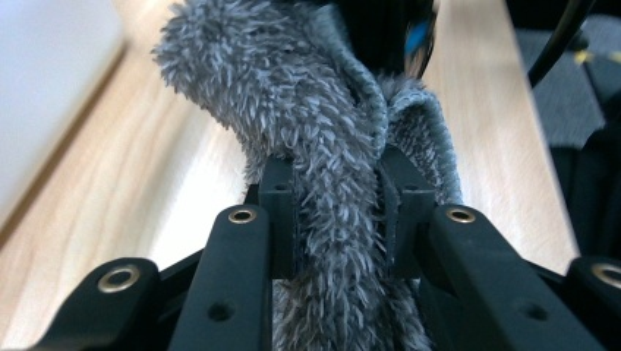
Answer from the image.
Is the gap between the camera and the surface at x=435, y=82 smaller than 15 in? Yes
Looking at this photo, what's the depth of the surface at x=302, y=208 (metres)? ~0.089 m
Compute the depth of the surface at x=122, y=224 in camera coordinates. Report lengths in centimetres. ~16.7 cm
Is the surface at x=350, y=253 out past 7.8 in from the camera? No
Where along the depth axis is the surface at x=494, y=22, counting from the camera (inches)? ~9.6 in
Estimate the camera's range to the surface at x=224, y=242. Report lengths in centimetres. ~6.7 cm
